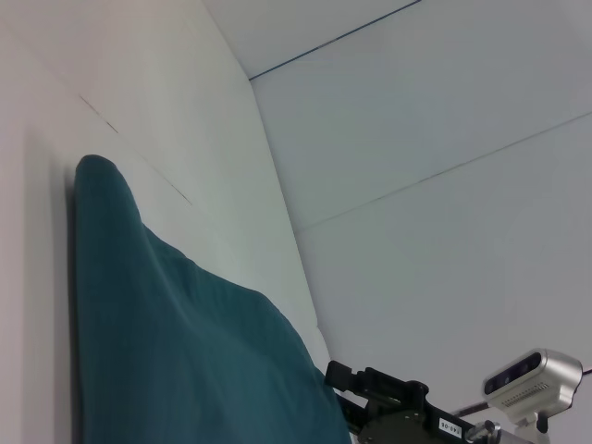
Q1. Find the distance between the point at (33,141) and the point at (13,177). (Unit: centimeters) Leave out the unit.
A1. 3.8

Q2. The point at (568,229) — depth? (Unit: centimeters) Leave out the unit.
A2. 86.2

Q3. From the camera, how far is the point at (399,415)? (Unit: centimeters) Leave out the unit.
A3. 46.1

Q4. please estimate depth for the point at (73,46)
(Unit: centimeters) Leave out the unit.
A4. 42.3

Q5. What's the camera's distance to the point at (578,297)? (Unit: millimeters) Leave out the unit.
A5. 818

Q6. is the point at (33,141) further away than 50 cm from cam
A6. no

